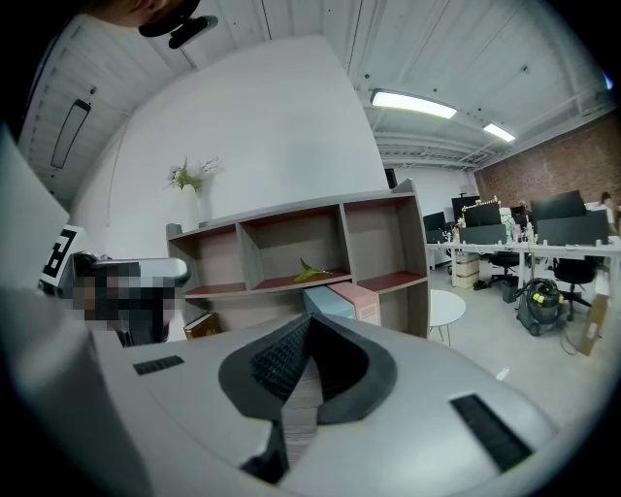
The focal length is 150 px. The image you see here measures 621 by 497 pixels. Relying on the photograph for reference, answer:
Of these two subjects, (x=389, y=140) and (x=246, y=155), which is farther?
(x=389, y=140)

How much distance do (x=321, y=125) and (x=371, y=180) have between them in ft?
1.07

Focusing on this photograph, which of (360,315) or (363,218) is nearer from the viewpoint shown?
(360,315)

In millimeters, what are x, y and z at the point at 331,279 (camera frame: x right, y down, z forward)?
(44, 100, 402)

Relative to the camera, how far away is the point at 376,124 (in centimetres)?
173.1

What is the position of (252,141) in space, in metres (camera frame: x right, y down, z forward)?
(-0.274, -0.445, 0.537)

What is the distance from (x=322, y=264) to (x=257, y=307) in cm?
30.7

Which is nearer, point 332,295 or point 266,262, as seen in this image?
point 332,295

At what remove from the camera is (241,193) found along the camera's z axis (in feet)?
1.77

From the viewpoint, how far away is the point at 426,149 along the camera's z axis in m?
2.40

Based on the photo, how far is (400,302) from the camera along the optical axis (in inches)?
20.95

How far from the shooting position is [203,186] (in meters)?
0.54

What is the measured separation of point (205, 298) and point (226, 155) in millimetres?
626

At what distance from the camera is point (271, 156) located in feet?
1.77

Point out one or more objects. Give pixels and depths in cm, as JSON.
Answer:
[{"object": "small round white table", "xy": [442, 309], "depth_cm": 65.5}, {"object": "green leaf", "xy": [309, 273], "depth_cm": 45.4}]

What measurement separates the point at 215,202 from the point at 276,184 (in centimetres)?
27.1

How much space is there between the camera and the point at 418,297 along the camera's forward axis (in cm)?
46.0

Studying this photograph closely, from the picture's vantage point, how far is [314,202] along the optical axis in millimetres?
512
